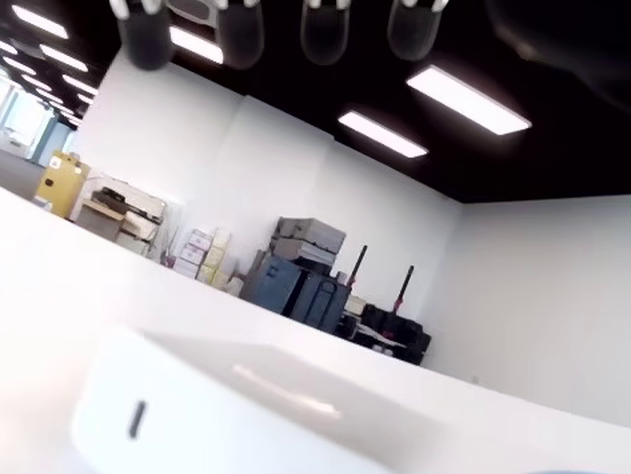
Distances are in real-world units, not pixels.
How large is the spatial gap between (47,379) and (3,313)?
4.7 cm

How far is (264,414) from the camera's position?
0.260ft

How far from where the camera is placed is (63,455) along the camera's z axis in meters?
0.09

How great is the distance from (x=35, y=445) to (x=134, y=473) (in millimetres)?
20

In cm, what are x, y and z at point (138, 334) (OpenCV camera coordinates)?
(-3.0, 1.7, 9.2)

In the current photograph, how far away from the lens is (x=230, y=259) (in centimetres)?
632.1

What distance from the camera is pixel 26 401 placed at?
0.10m

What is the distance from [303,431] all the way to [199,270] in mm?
6331

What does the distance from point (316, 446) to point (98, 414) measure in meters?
0.04

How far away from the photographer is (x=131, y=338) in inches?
3.61

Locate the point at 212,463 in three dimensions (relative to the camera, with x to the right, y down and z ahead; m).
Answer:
(-0.016, 0.036, 0.081)

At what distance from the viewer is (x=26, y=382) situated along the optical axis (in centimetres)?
11.3

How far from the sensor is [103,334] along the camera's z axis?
0.642ft

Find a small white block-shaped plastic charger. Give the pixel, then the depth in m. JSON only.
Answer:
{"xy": [238, 433], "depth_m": 0.080}

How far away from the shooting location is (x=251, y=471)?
78 millimetres
